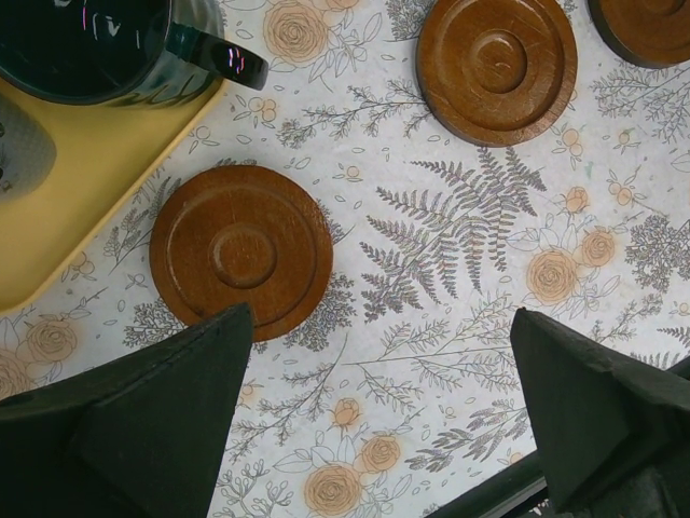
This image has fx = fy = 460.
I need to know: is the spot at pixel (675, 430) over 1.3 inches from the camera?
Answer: Yes.
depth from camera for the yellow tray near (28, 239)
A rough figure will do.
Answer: The camera is 11 inches from the yellow tray near (28, 239).
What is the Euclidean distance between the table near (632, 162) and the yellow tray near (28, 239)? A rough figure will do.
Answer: I'd say 16 inches.
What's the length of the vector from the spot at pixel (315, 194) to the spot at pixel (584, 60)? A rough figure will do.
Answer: Approximately 8 inches.
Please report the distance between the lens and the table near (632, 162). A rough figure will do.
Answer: Around 13 inches.
